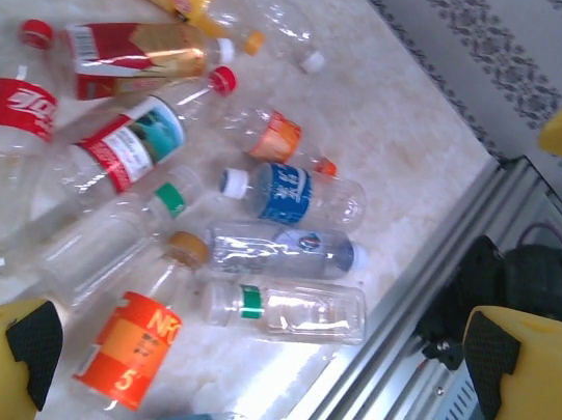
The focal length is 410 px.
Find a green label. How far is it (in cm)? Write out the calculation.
Location: (250, 310)
Edge pixels: (251, 286), (251, 318)
Size in the image = 318 − 286 = 32 px
Physical size ≈ 2.9 cm
Distance from the camera = focal length × physical size / size in the image = 410 × 2.9 / 32 = 37.2 cm
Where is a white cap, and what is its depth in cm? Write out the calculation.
Location: (235, 184)
Edge pixels: (231, 197), (238, 169)
Size in the image = √((238 − 231)² + (197 − 169)²) = 29 px
Physical size ≈ 3.0 cm
Distance from the camera = focal length × physical size / size in the image = 410 × 3.0 / 29 = 42.4 cm
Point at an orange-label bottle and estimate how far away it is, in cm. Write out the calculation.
Location: (122, 365)
Edge pixels: (100, 332), (160, 365)
Size in the image = √((160 − 100)² + (365 − 332)²) = 68 px
Physical size ≈ 5.5 cm
Distance from the camera = focal length × physical size / size in the image = 410 × 5.5 / 68 = 33.2 cm
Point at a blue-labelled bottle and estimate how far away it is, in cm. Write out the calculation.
Location: (285, 194)
Edge pixels: (221, 180), (364, 212)
Size in the image = √((364 − 221)² + (212 − 180)²) = 147 px
Physical size ≈ 16.4 cm
Distance from the camera = focal length × physical size / size in the image = 410 × 16.4 / 147 = 45.7 cm
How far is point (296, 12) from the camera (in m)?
0.519
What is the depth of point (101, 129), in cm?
37.2
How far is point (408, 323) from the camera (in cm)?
49.9
